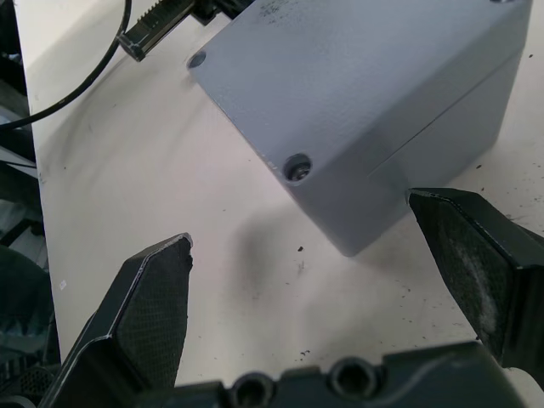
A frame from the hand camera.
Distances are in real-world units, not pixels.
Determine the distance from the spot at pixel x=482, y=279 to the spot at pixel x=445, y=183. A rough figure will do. ~5 cm.
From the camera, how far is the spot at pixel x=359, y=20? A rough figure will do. ~8 cm.
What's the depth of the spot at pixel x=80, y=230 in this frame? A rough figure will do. ~17 cm.
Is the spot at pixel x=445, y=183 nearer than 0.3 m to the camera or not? Yes.
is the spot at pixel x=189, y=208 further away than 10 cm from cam Yes.
